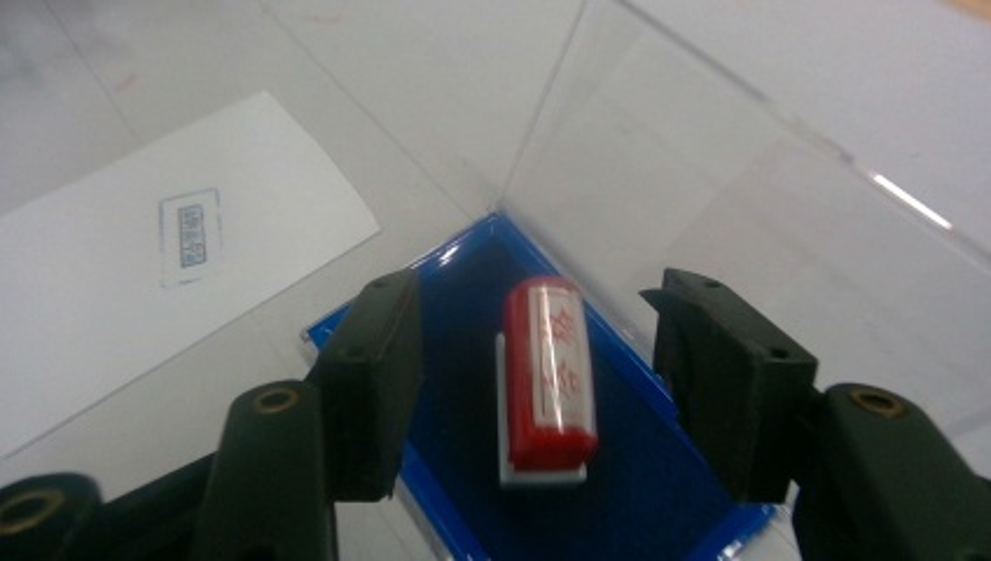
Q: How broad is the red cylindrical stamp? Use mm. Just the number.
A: 22
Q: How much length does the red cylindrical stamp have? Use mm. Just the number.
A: 54
